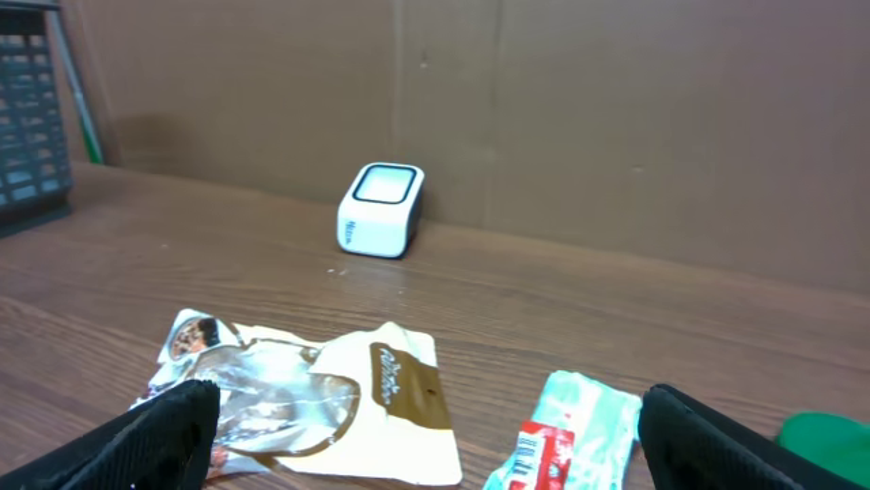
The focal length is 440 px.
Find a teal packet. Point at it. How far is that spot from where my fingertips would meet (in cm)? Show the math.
Where the fingertips would meet: at (429, 405), depth ≈ 9.5 cm
Teal packet: at (578, 436), depth ≈ 28.5 cm
Ahead = object depth - fingertip depth = 28.5 - 9.5 = 19.0 cm
Right of the fingertips ≈ 9.6 cm
Down from the fingertips ≈ 9.1 cm
Distance = sqrt(ahead^2 + right^2 + down^2) = sqrt(19.0^2 + 9.6^2 + 9.1^2) = 23.2 cm
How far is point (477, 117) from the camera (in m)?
0.61
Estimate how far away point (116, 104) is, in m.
0.86
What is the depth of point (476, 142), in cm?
62.2
